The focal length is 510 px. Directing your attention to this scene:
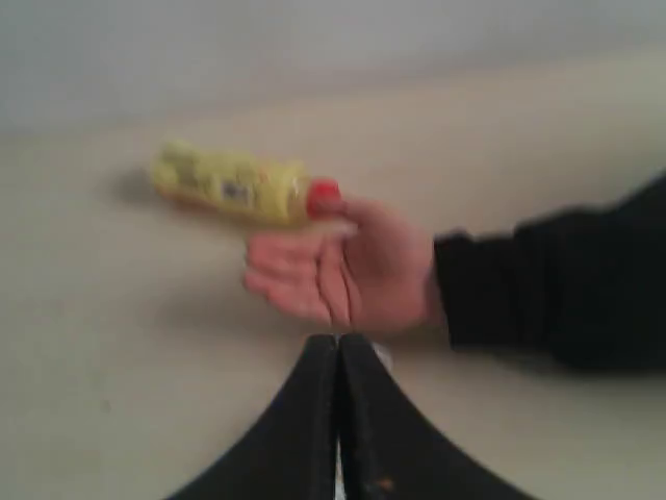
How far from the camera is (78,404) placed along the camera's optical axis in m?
0.453

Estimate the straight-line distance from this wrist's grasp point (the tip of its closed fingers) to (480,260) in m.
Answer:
0.234

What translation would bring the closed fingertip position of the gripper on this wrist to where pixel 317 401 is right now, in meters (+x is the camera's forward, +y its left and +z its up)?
(-0.033, 0.004, 0.005)

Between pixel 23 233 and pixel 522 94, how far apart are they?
1.858 ft

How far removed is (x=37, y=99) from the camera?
0.621 m

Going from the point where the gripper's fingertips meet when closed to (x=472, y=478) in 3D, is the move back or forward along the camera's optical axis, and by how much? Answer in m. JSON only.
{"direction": "back", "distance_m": 0.056}

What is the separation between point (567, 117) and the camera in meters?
0.519

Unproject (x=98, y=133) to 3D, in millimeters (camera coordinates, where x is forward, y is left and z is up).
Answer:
(646, 291, 121)

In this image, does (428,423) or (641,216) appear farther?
(641,216)

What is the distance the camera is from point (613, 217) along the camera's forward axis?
0.334 m

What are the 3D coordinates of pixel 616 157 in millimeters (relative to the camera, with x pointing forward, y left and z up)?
(481, -265, 68)

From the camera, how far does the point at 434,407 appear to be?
39.1 centimetres

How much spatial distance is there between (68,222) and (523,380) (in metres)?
0.491

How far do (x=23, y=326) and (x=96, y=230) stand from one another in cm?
11.7

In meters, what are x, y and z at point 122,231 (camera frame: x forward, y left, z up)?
(0.552, 0.224, -0.001)

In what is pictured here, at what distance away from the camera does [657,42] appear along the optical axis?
0.553 m

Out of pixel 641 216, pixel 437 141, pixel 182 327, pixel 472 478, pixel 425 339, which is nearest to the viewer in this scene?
pixel 472 478

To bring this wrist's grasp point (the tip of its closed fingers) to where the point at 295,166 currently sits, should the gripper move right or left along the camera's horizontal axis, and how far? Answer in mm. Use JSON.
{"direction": "left", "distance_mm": 35}

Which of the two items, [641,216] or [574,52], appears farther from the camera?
[574,52]

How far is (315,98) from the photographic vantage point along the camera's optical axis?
0.609 metres

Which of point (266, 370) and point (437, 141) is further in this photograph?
point (437, 141)

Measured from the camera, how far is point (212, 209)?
1.784 ft

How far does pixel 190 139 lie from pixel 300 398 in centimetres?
56.7

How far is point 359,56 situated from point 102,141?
331 mm

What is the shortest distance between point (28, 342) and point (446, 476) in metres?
0.535

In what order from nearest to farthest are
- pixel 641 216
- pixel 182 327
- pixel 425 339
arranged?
pixel 641 216, pixel 425 339, pixel 182 327

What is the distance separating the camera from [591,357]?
324mm
